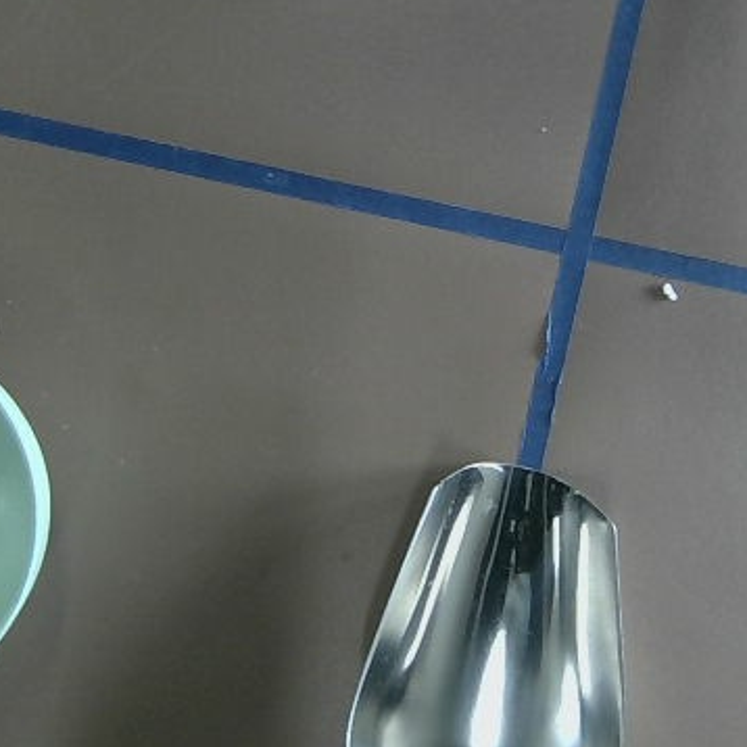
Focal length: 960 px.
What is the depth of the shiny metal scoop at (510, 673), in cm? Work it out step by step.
Actual span ≈ 9.5 cm
Opposite edges: (364, 673), (620, 673)
Apparent span = 620 - 364 = 256 px
Depth = focal length · actual span / apparent span = 960 · 9.5 / 256 = 35.6 cm
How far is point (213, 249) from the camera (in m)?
0.376
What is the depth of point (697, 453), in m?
0.373
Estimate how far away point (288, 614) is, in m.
0.375
